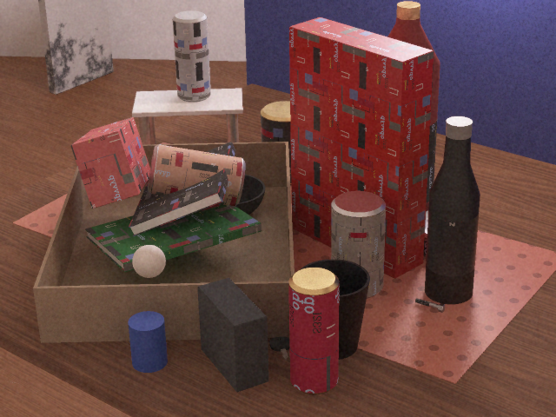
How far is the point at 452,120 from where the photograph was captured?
4.130ft

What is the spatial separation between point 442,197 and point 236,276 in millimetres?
293

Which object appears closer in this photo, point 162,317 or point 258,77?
point 162,317

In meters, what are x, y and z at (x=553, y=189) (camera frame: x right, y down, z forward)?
(0.409, -0.028, 1.612)

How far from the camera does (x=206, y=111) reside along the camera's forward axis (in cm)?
167.6

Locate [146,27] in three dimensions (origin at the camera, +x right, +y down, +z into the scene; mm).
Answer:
(-536, -738, 4422)

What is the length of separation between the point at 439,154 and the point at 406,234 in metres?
0.387

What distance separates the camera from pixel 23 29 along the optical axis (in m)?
4.490

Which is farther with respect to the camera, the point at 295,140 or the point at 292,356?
the point at 295,140

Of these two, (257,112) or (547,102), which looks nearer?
(547,102)

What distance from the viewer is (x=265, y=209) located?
1563 millimetres

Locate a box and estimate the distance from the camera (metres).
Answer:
[360, 131], 1.348 metres

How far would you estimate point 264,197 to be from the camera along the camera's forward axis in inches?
62.89

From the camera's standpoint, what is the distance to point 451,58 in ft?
5.688

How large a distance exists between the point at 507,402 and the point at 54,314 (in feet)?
1.712

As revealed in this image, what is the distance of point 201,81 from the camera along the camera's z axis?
1690 millimetres

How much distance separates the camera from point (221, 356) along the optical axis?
1202 millimetres

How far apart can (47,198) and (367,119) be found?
545 millimetres
